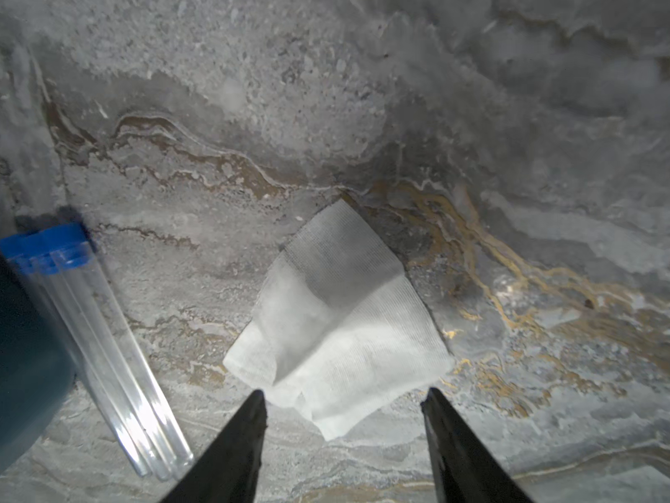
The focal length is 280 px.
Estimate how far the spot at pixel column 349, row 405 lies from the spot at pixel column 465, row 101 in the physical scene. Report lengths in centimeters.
Looks like 14.3 cm.

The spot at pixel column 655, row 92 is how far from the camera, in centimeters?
Its depth is about 8.5 cm.

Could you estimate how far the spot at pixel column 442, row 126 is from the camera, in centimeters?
The depth is 10.3 cm.

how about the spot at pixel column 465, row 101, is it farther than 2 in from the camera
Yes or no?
yes

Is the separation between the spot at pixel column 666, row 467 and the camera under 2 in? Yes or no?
no

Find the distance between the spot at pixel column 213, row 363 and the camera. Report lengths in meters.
That's 0.164 m.

